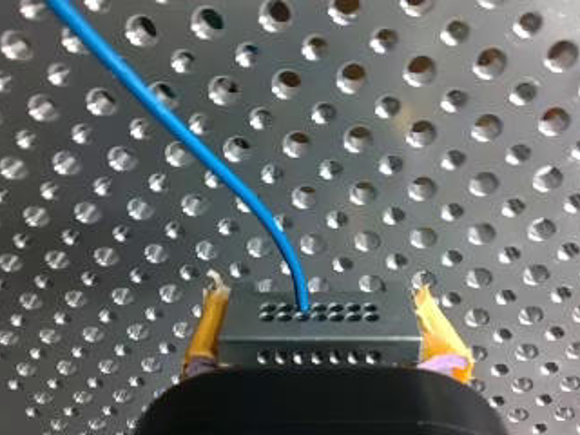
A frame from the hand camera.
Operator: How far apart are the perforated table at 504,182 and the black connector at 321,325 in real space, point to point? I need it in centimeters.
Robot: approx 9.6 centimeters
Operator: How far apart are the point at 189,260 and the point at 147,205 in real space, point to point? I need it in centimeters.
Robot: approx 2.6 centimeters
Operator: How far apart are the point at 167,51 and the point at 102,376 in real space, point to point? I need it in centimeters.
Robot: approx 15.8 centimeters
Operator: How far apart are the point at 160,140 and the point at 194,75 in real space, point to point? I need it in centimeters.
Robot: approx 2.7 centimeters
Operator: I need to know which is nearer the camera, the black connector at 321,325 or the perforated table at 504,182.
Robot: The black connector is the nearer one.
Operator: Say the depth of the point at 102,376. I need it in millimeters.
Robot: 254 millimeters or so.
